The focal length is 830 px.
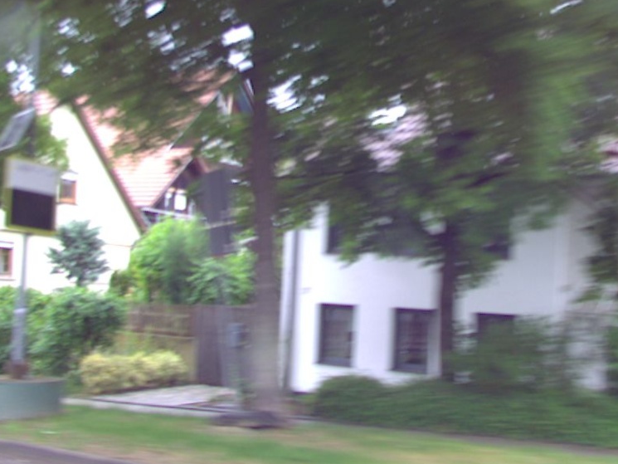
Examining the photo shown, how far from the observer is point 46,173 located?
38.8 ft

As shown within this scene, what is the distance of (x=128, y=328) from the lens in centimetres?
2234

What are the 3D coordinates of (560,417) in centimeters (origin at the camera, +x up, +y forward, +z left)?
(-253, 1124, -352)

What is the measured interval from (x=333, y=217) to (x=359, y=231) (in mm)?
563

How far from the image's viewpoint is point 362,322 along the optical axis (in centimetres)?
1882

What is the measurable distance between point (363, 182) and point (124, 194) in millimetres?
19926

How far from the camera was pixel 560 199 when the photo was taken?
13.6m

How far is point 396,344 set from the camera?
60.9 ft

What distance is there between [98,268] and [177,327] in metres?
5.71

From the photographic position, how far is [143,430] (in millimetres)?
8884

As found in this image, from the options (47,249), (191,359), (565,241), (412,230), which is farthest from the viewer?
(47,249)

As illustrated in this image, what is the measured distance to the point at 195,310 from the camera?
2120cm

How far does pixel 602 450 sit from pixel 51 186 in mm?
8247

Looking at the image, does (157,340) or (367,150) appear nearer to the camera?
(367,150)

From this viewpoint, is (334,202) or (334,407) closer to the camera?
(334,407)

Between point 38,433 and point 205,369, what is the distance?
11663 mm

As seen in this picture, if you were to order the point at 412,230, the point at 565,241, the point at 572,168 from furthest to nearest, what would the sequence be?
the point at 565,241 > the point at 412,230 > the point at 572,168

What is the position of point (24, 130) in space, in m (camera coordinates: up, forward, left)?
(1.33, 11.77, 3.90)

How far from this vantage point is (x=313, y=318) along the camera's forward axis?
19512mm

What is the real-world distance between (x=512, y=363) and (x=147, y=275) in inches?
579

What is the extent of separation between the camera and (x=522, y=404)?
1179cm

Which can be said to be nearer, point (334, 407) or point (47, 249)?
point (334, 407)

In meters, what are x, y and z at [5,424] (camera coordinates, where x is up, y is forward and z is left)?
(-2.30, 10.19, 3.71)
